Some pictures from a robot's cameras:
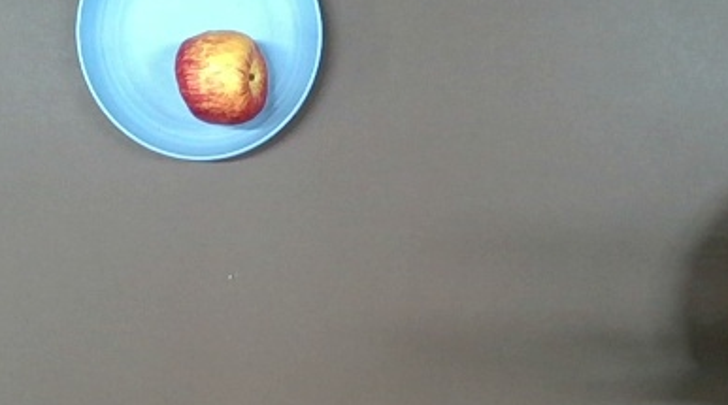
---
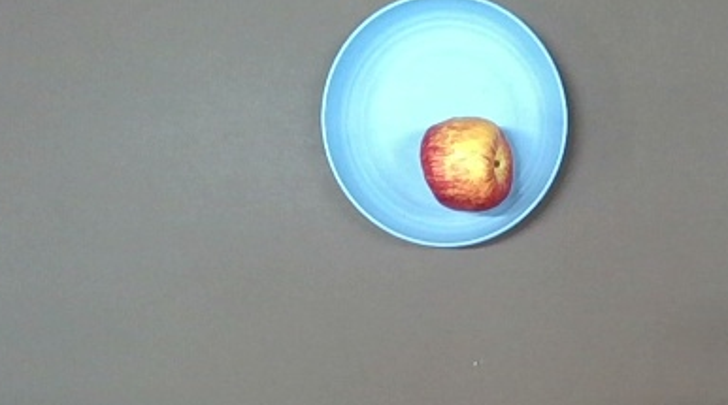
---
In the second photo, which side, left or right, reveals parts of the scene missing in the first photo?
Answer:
left
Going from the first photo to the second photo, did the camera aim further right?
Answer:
no
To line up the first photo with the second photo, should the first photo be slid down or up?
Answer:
down
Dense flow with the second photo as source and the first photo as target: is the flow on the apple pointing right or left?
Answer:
left
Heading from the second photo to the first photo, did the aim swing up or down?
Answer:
down
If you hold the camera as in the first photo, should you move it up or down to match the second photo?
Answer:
up
